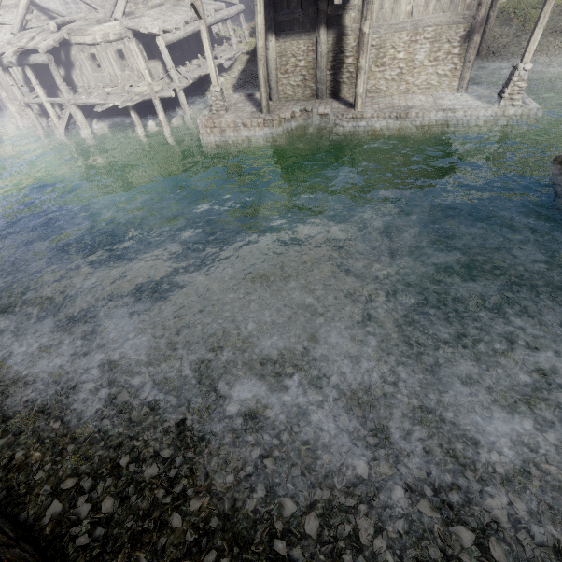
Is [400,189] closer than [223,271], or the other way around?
[223,271]

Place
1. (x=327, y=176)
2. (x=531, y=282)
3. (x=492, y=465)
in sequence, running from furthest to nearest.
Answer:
(x=327, y=176) → (x=531, y=282) → (x=492, y=465)

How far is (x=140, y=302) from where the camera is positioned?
891cm

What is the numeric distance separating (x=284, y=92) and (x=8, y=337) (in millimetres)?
16700

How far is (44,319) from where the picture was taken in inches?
344

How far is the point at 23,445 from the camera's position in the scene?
5.61 metres

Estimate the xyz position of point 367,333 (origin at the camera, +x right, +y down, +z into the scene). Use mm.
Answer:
(2057, 1256, 7146)

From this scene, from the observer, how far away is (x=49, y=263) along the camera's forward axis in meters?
11.0

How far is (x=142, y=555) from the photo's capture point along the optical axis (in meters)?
4.17

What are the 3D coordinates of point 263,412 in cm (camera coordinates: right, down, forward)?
(-34, 254, 578)

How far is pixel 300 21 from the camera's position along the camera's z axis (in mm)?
14420

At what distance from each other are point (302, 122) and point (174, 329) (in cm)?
1368

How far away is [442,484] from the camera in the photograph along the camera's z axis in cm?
462

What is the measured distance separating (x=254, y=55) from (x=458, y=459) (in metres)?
28.7

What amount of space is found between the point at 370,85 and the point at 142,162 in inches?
521

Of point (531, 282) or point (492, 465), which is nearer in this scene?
point (492, 465)

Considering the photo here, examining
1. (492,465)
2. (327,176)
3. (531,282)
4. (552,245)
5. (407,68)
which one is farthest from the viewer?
(407,68)

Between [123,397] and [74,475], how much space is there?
1.50 metres

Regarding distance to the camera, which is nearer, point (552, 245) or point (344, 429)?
point (344, 429)

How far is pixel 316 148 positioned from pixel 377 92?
4.86m

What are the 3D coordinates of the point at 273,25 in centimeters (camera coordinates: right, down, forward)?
(-35, -1248, 1460)

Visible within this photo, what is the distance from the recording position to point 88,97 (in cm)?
1863

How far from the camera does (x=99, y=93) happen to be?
19.1 metres
